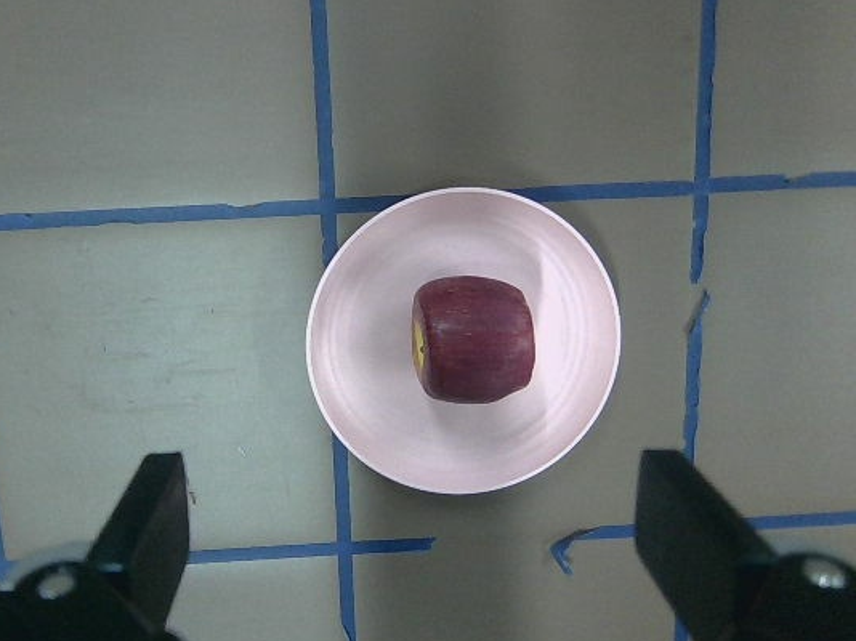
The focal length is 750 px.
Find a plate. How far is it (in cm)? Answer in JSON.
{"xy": [433, 444], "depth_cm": 49.9}
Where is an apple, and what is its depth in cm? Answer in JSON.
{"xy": [473, 338], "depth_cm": 41.2}
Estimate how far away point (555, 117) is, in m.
0.468
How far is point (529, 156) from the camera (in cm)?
47.3
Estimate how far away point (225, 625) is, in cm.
53.0
